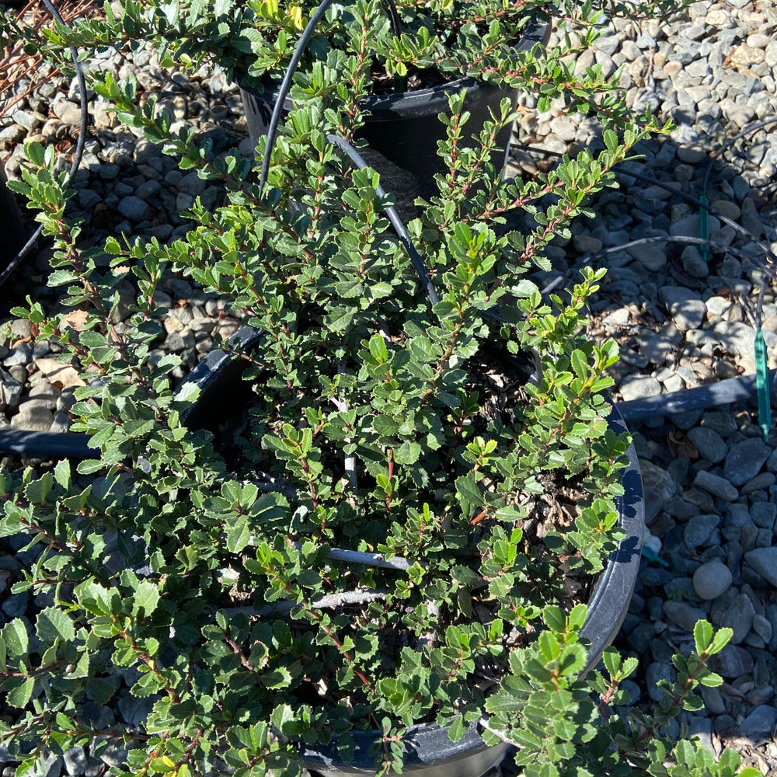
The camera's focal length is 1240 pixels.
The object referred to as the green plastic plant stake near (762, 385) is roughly 0.10 m long.
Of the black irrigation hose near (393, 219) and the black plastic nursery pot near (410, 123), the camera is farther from the black plastic nursery pot.
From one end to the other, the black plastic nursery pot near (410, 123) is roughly 0.23 m.
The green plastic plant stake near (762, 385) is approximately 0.01 m in width.
